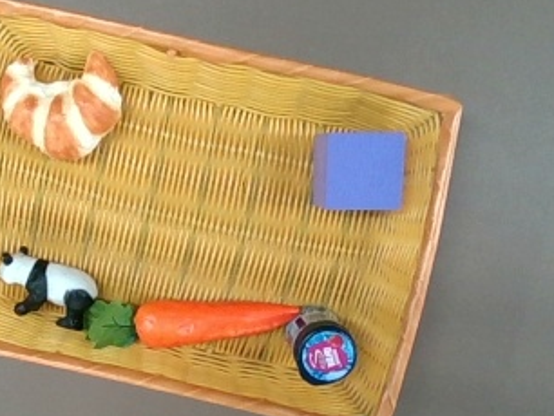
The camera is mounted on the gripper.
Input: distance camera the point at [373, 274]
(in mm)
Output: about 635mm
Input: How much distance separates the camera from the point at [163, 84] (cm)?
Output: about 60.5cm
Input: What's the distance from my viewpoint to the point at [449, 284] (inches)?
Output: about 26.0in
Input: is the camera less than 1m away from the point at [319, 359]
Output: yes
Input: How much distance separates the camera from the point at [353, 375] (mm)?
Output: about 624mm
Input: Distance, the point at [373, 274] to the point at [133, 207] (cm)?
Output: about 22.1cm
